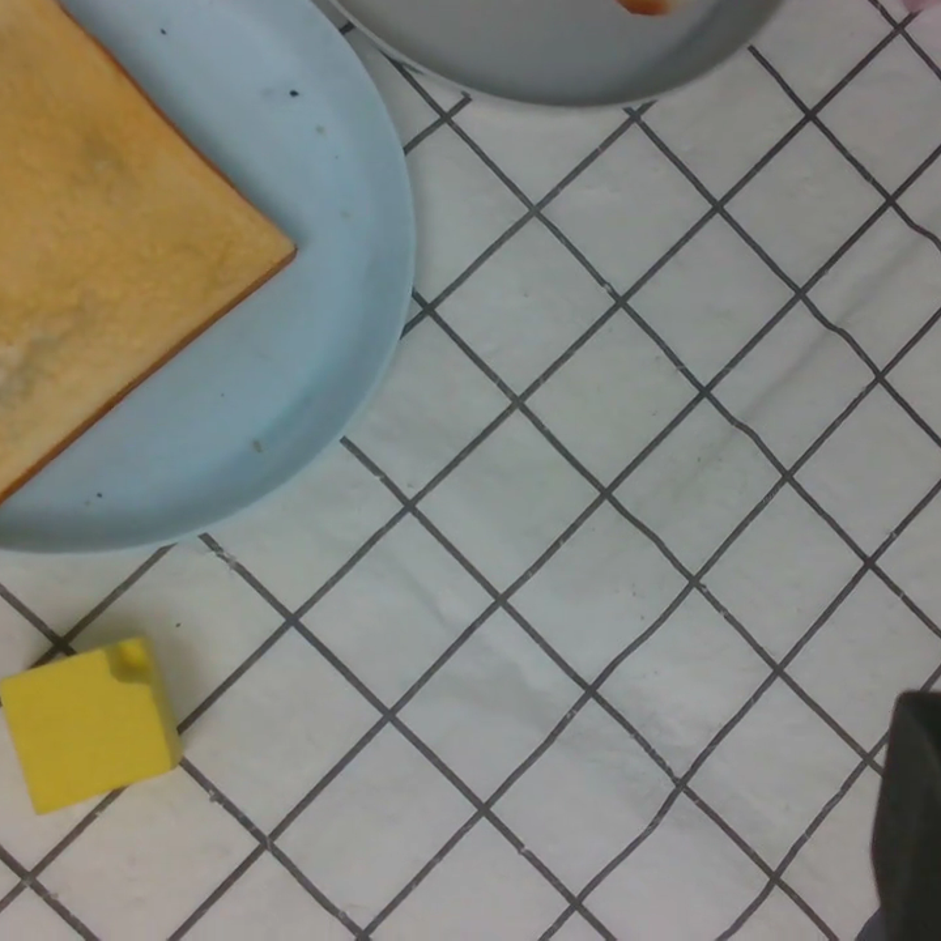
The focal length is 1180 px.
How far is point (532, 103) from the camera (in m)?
0.36
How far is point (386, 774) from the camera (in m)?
0.34
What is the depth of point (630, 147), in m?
0.38
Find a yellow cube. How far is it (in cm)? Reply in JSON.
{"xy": [86, 723], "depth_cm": 29.6}
